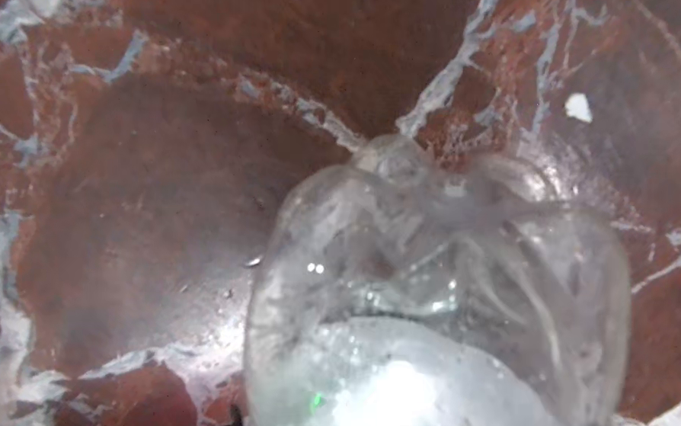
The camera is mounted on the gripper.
Prompt: what's the real distance the spot at 661,300 to the spot at 495,42
A. 3 inches B. 5 inches C. 1 inch D. 2 inches
Response: A

Prompt: Given 3 inches, is the spot at 345,63 nearer the camera than that?
A. No B. Yes
Response: A

Prompt: I wonder if the spot at 495,42 is further away from the camera than the spot at 661,300.
A. No B. Yes
Response: A

Prompt: Give me the direct distance from the spot at 404,127 to the spot at 69,111.
Response: 3 inches.

Prompt: how far away is the spot at 27,129 from the camera in this shot
A. 5 inches B. 9 inches C. 18 inches
Response: A

Prompt: Measure how far the spot at 27,129 and the spot at 349,105 are from each other.
A. 12 inches B. 5 inches C. 3 inches D. 8 inches
Response: C

Prompt: What distance is the spot at 404,127 from the camera at?
A. 5 inches B. 8 inches
Response: A

